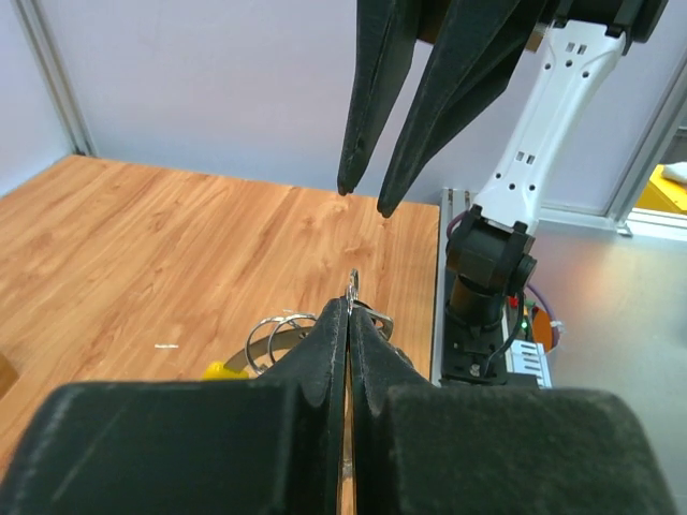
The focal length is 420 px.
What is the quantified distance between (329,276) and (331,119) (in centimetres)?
30.5

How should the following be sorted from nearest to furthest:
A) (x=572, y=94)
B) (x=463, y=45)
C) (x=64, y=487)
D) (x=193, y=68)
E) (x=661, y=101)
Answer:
(x=64, y=487) < (x=463, y=45) < (x=572, y=94) < (x=661, y=101) < (x=193, y=68)

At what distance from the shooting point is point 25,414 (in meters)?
0.399

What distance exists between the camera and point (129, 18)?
677 millimetres

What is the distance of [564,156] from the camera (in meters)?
0.681

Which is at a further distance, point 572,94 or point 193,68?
point 193,68

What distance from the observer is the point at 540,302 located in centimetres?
54.6

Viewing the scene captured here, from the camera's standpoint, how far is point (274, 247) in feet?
2.017

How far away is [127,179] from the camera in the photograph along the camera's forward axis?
2.428 feet

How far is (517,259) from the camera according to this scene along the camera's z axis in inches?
16.19

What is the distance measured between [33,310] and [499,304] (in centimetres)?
55.2

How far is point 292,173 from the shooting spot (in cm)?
80.4

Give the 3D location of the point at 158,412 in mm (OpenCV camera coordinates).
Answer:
(-15, 12, 33)

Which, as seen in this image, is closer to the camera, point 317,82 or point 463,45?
point 463,45

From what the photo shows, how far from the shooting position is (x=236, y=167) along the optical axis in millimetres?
819

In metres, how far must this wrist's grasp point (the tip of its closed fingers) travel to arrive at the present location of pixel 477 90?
0.098

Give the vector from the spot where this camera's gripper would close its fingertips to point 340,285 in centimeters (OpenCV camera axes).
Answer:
(-1.2, 1.4, 40.9)

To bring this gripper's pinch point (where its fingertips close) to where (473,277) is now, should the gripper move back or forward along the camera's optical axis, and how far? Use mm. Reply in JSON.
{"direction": "forward", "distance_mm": 287}

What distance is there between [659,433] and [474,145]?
1.589ft

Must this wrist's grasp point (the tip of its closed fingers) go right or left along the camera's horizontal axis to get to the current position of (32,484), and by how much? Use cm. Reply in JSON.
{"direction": "left", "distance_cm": 2.2}

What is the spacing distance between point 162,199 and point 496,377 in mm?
578

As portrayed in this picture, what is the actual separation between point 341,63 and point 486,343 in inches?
18.81

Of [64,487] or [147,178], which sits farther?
[147,178]

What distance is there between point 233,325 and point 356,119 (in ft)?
1.333

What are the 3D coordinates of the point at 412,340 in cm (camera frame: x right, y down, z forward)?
(7.4, 9.3, 49.4)

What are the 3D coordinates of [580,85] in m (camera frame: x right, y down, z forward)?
(0.209, -0.160, 0.377)

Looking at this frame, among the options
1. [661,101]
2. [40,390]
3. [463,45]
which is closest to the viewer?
[463,45]
